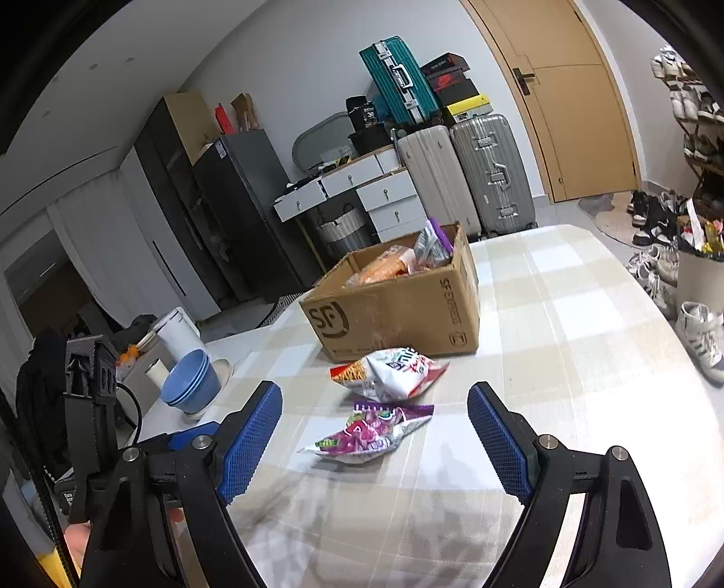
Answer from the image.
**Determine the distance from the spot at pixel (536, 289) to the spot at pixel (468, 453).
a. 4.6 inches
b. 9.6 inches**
b. 9.6 inches

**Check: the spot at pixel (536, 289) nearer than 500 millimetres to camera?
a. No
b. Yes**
b. Yes

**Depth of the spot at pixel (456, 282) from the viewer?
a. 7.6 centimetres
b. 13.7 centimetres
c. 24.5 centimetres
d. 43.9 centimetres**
c. 24.5 centimetres

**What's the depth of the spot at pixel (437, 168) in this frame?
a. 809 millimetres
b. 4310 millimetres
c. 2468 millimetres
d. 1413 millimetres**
d. 1413 millimetres

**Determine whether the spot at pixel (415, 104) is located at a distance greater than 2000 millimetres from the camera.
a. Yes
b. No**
b. No

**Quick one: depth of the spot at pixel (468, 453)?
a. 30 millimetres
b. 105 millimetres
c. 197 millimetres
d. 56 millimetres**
c. 197 millimetres

